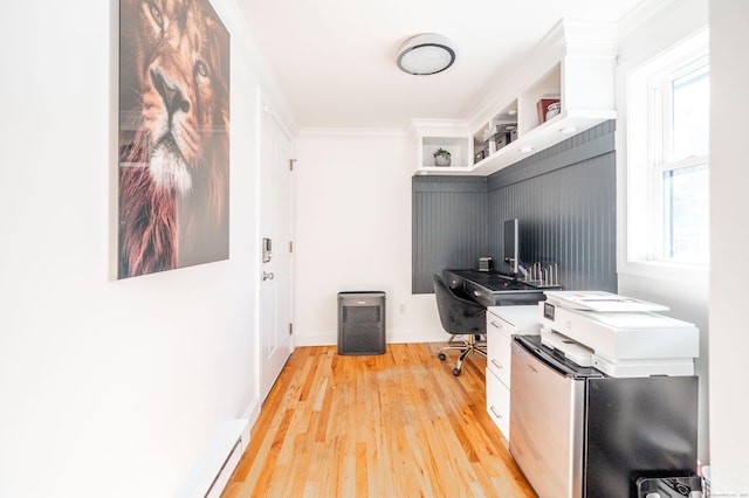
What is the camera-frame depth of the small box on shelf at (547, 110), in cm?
223.0
